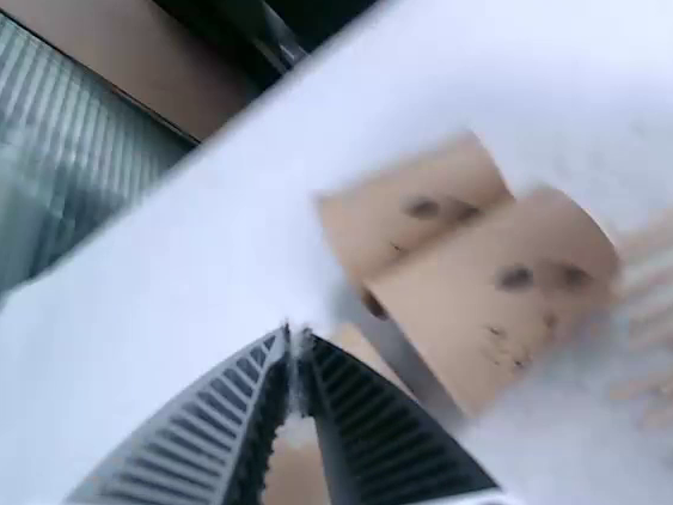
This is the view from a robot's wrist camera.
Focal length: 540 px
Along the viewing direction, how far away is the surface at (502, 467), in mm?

The depth is 232 mm.

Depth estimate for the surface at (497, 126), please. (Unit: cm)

30.7 cm.

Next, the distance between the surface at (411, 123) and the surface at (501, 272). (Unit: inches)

It comes to 6.6 in.

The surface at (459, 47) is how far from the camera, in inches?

Close to 14.0 in.

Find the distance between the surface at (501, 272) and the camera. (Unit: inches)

Estimated at 8.2 in.

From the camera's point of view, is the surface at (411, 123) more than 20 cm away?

Yes.

